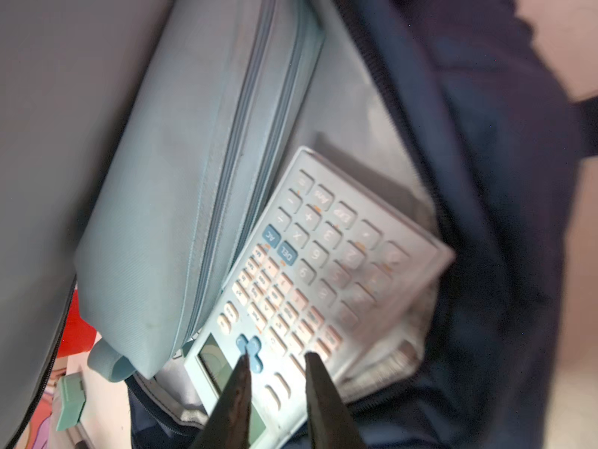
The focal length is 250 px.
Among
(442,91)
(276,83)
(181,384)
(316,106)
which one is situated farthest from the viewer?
(181,384)

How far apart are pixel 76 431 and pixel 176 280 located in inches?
21.25

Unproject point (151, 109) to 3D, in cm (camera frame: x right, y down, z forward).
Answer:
(-7.1, -5.2, 11.6)

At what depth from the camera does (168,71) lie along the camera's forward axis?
113 millimetres

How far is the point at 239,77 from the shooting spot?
4.51 inches

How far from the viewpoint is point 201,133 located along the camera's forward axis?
0.12 meters

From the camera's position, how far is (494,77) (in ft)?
0.31

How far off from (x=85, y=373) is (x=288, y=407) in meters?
0.50

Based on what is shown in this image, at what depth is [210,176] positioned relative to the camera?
0.13m

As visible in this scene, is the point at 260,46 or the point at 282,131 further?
the point at 282,131

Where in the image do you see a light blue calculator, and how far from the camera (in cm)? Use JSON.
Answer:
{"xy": [321, 279], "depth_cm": 12.6}

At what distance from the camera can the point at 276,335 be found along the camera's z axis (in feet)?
0.45

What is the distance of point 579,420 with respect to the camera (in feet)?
0.37

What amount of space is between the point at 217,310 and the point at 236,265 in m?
0.03

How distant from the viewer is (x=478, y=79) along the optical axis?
96mm

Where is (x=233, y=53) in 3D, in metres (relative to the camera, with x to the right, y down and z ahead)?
(-0.030, -0.072, 0.112)

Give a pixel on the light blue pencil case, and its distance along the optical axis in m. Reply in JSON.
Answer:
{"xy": [174, 217], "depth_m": 0.127}

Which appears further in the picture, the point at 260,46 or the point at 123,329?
the point at 123,329

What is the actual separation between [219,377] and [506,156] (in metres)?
0.18
